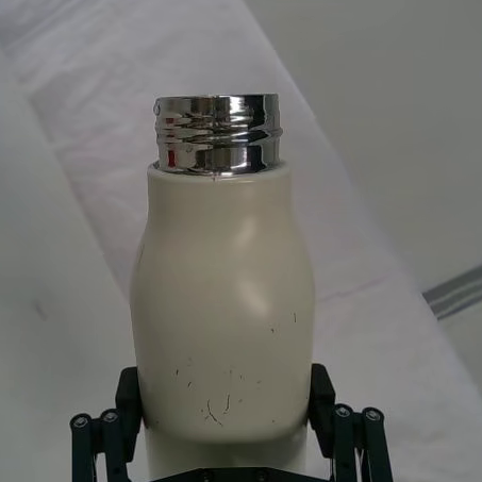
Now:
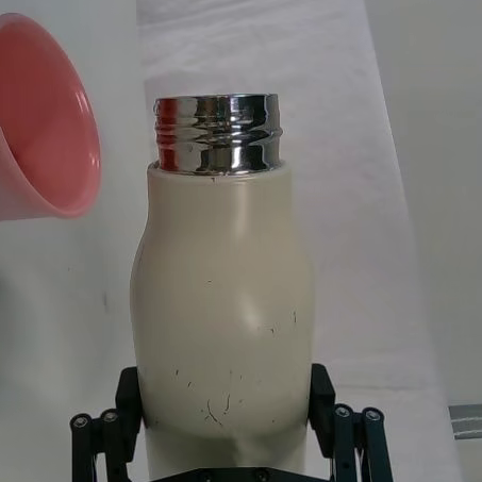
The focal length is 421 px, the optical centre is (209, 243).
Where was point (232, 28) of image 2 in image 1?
[93, 13]
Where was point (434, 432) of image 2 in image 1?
[402, 317]
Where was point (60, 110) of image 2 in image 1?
out of view
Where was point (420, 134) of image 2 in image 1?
[318, 49]
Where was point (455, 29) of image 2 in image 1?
out of view
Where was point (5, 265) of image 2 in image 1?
out of view
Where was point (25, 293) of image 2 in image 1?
out of view
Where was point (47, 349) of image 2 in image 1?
out of view
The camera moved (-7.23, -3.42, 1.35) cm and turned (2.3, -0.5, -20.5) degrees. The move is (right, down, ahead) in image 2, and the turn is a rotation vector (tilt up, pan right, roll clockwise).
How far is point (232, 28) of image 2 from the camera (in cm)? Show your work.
Same point in image 1: (93, 13)
Lens distortion: small
With the camera's turn undone = (93, 13) rotated by (-2.3, 0.5, 20.5) degrees = (182, 10)
Shift in x = 182 − 232 = -50 px
Pixels from centre = 182 − 209 = -27 px
Depth = (focal length × move right − pixels from centre × move ahead) / shift = (421 × (-7.23) − (-27) × 1.35) / (-50) = (-3043.83 − (-36.45)) / (-50) = -3007.38 / (-50) = 60.1 cm
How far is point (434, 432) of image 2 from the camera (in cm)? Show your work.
Same point in image 1: (402, 317)
Lens distortion: small
With the camera's turn undone = (402, 317) rotated by (-2.3, 0.5, 20.5) degrees = (367, 399)
Shift in x = 367 − 434 = -67 px
Pixels from centre = 367 − 209 = 158 px
Depth = (focal length × move right − pixels from centre × move ahead) / shift = (421 × (-7.23) − 158 × 1.35) / (-67) = (-3043.83 − 213.3) / (-67) = -3257.13 / (-67) = 48.6 cm
